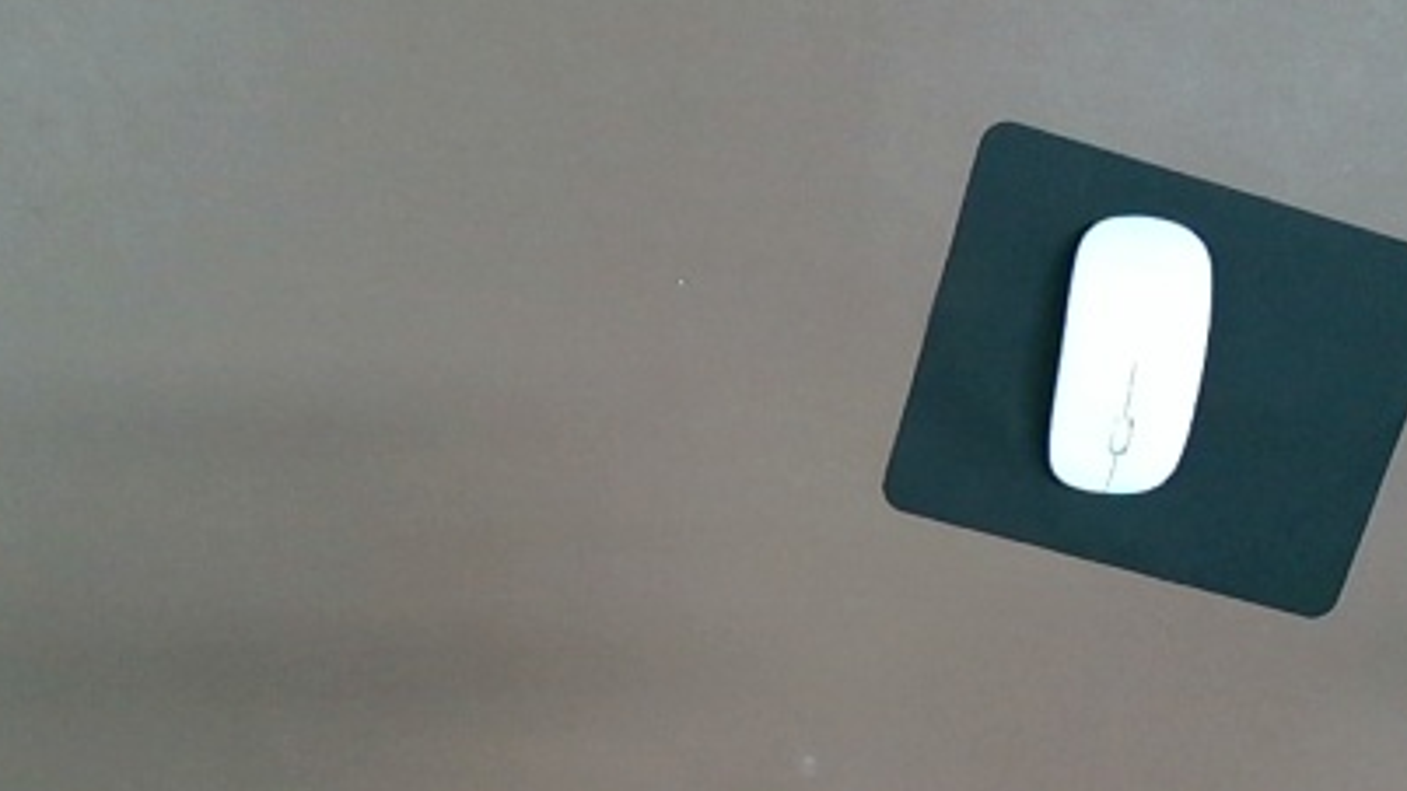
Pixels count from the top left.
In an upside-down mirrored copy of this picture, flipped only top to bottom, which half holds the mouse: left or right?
right
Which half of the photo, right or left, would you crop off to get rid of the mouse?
right
